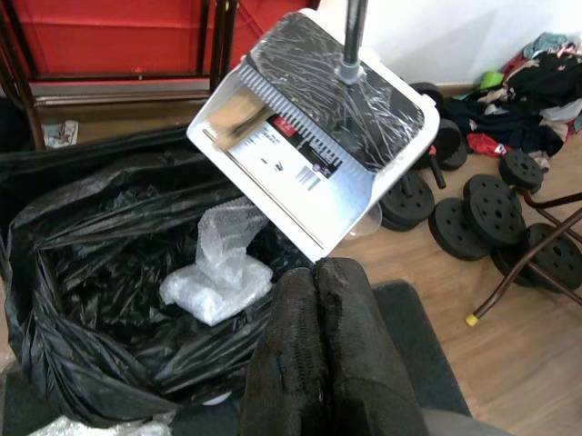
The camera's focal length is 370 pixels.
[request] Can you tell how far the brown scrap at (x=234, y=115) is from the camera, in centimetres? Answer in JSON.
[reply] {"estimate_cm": 55.2}
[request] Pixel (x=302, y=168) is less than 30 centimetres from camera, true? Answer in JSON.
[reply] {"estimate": false}
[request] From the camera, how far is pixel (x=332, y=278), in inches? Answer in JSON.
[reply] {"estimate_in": 3.1}
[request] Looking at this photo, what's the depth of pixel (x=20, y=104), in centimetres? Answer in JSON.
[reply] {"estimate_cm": 71.0}
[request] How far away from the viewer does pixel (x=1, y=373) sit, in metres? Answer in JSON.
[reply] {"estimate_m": 0.655}
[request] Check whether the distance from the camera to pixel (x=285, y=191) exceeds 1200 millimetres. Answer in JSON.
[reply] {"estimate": false}
